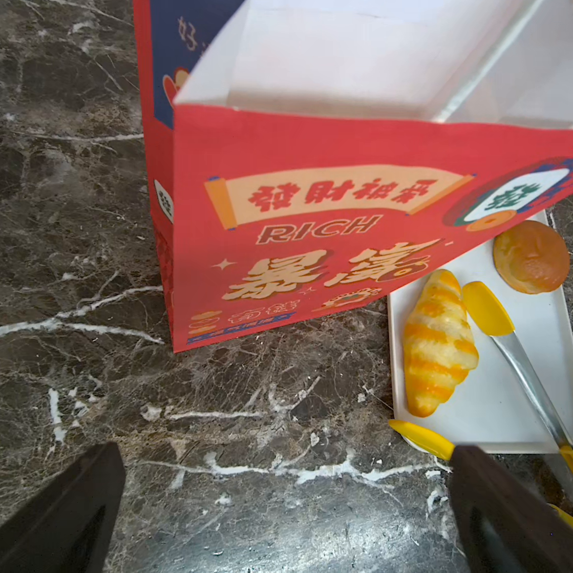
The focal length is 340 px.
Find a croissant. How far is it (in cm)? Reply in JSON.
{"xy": [441, 352], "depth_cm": 34.4}
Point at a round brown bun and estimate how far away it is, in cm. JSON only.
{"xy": [530, 247], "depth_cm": 43.4}
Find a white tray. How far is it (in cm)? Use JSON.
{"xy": [489, 416], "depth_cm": 39.2}
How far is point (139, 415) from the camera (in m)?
0.29
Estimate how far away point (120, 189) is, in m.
0.34
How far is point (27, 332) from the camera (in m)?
0.28
